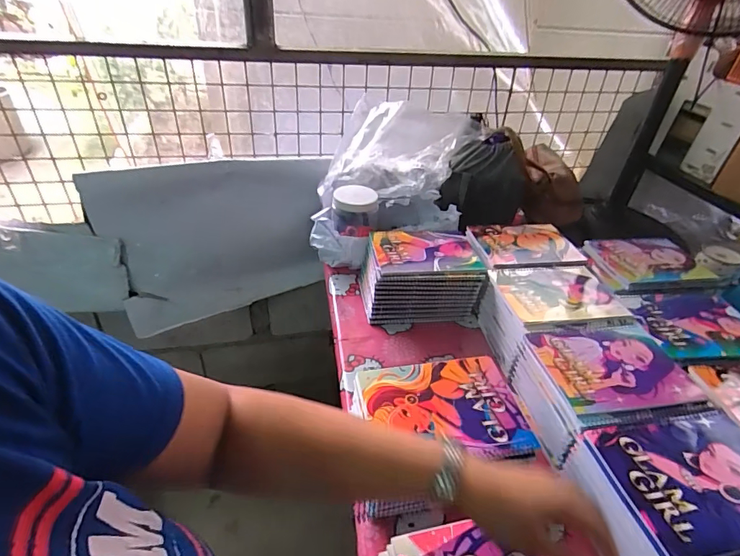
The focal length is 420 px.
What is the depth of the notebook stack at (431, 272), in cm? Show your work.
Endpoints: (359, 277), (487, 277)
Actual span ≈ 25.8 cm
Span in the image = 487 - 359 = 128 px
Distance from the camera = focal length · actual span / span in the image = 420 · 25.8 / 128 = 84.7 cm
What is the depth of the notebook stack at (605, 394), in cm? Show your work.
Endpoints: (529, 420), (676, 362)
Actual span ≈ 23.7 cm
Span in the image = √((676 - 529)² + (420 - 362)²) = 158 px
Distance from the camera = focal length · actual span / span in the image = 420 · 23.7 / 158 = 63.0 cm
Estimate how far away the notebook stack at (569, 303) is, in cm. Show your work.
Endpoints: (494, 316), (628, 310)
Actual span ≈ 24.1 cm
Span in the image = √((628 - 494)² + (316 - 310)²) = 134 px
Distance from the camera = focal length · actual span / span in the image = 420 · 24.1 / 134 = 75.5 cm
